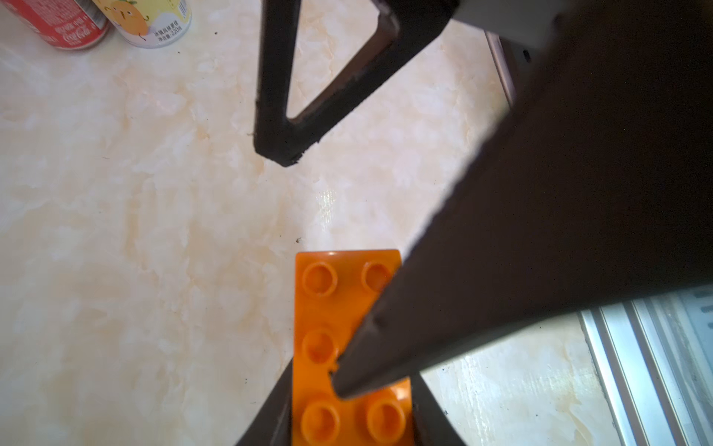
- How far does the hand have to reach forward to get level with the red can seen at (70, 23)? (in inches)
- 8.7 in.
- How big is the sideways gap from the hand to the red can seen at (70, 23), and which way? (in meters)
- 0.262 m to the left.
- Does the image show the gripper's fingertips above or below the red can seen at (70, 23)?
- Below.
